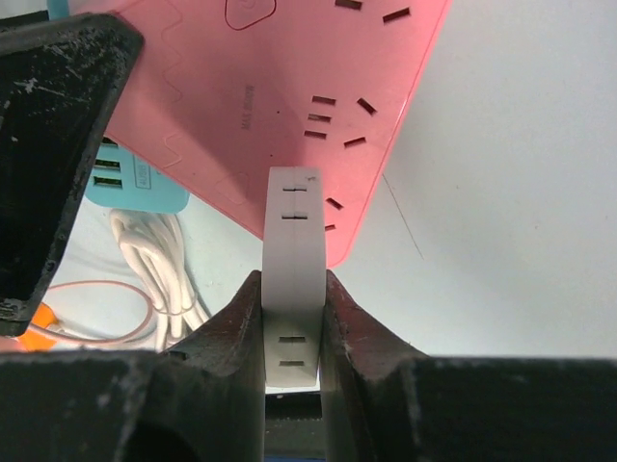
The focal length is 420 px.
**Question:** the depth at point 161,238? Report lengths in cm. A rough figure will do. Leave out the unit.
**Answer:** 23

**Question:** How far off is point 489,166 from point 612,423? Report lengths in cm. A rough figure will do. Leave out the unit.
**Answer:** 15

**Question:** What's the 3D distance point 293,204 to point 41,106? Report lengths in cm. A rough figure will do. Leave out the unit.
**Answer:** 7

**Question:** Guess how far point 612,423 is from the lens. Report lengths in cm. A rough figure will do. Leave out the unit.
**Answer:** 3

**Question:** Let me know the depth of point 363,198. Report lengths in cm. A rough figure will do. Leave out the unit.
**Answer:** 15

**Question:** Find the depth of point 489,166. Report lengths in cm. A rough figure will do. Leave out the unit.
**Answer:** 17

